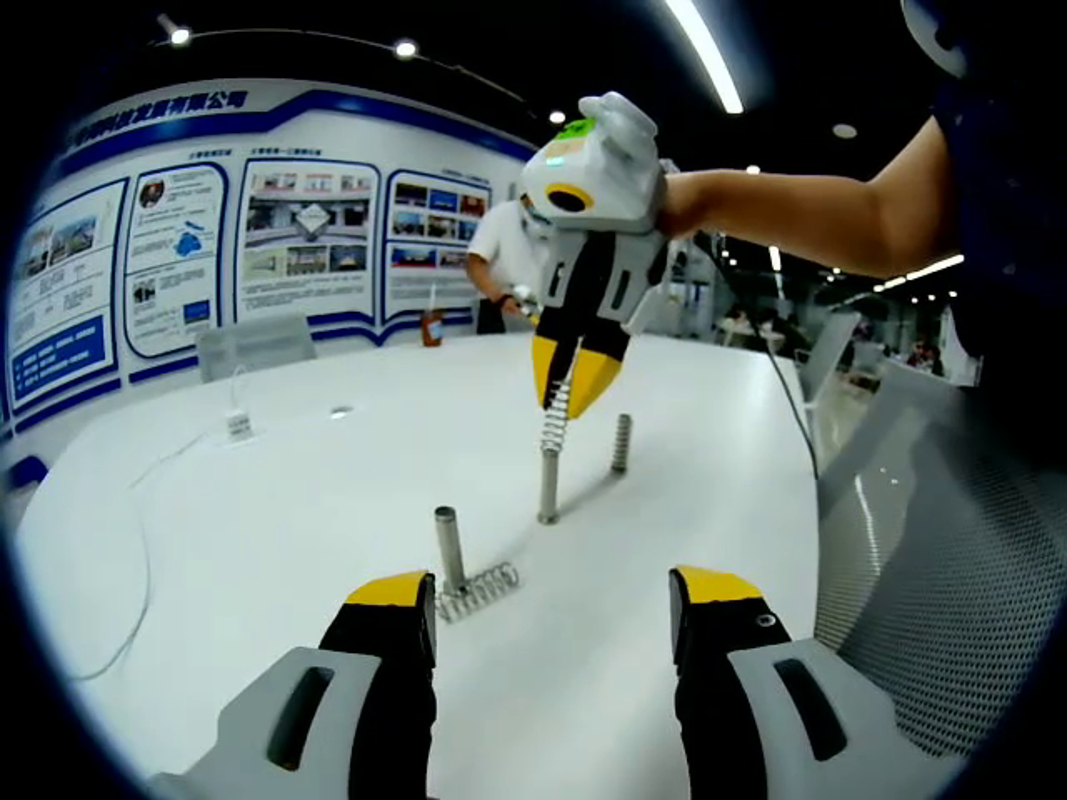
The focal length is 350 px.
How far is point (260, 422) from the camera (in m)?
0.401
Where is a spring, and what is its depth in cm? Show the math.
Location: (554, 432)
Opposite edges: (550, 450), (562, 382)
Apparent size = √((562 − 550)² + (450 − 382)²) = 69 px
True size ≈ 4.5 cm
Distance from the camera = focal length × true size ÷ apparent size = 350 × 4.5 ÷ 69 = 22.8 cm
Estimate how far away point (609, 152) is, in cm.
14.6
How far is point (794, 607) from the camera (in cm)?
15.8
